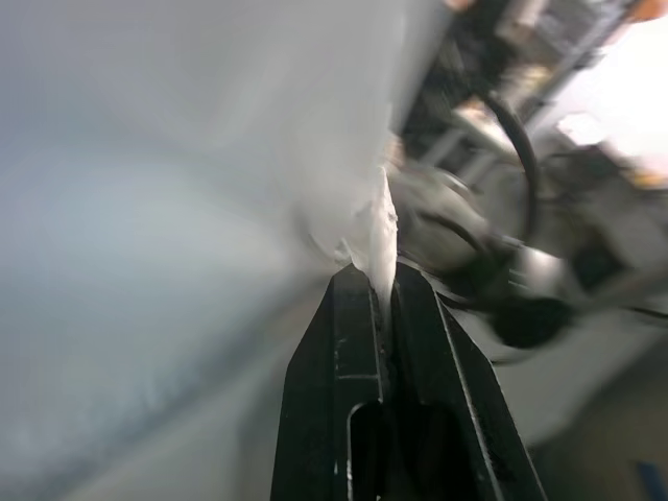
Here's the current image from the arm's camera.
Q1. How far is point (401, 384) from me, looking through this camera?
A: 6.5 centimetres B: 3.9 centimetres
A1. A

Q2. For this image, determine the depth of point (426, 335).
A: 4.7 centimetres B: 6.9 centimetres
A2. B

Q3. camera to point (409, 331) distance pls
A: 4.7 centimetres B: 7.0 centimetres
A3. B

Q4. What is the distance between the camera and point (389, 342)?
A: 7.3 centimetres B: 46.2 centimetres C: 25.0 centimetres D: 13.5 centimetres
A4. A

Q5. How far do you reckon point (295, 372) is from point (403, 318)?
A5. 2.1 centimetres

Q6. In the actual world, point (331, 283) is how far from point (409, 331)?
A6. 1.9 centimetres

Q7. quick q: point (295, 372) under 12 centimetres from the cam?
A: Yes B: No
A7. A

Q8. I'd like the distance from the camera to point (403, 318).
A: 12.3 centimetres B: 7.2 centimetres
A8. B

